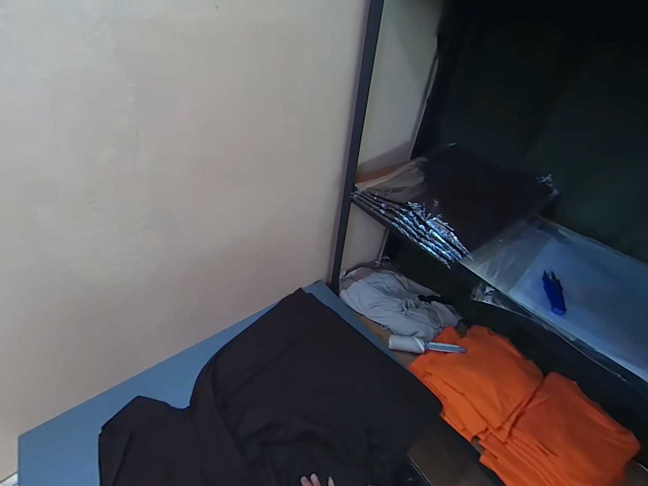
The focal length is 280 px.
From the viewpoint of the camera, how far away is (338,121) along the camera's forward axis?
0.676m

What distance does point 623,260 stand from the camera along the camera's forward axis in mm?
545

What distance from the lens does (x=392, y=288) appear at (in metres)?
1.085

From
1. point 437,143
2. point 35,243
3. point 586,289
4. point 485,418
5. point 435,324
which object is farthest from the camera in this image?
point 435,324

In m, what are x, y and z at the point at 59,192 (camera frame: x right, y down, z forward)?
(-0.390, -0.074, 0.420)

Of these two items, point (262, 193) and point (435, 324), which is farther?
point (435, 324)

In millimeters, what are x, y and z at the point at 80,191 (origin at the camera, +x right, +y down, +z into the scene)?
(-372, -79, 435)

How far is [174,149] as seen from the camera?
49.2 centimetres

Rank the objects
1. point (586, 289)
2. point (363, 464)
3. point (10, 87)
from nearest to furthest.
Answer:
point (10, 87), point (586, 289), point (363, 464)

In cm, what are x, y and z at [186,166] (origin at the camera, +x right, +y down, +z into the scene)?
(-25.2, -14.0, 52.2)

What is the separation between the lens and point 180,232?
568 mm

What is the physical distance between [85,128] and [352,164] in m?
0.517

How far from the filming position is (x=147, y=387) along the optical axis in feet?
2.317

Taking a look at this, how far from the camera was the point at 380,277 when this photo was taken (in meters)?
1.100

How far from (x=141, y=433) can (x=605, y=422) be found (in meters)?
1.060

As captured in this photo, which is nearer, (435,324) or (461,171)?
(461,171)

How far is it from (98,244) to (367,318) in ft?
2.541

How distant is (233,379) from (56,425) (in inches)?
14.75

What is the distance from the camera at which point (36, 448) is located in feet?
1.945

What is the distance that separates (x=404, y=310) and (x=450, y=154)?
51.0 centimetres

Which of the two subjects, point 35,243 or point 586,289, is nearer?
point 35,243

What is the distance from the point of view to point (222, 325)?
0.764 m

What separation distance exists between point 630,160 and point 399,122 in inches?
20.01
